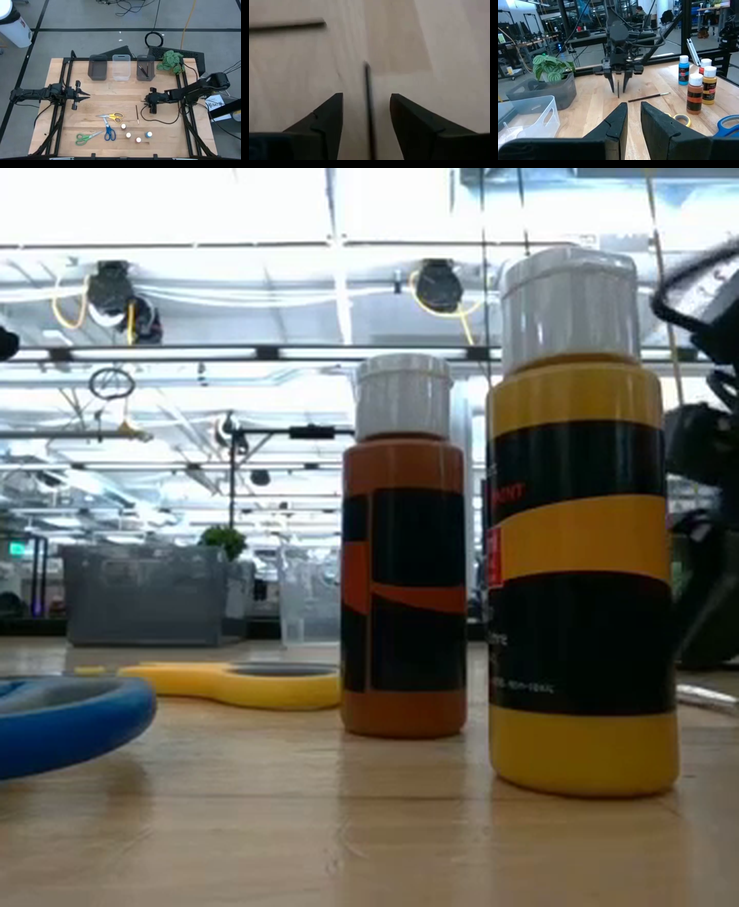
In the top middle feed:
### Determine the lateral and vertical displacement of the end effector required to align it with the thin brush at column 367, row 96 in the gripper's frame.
Right 0.2cm, then up 0.0cm.

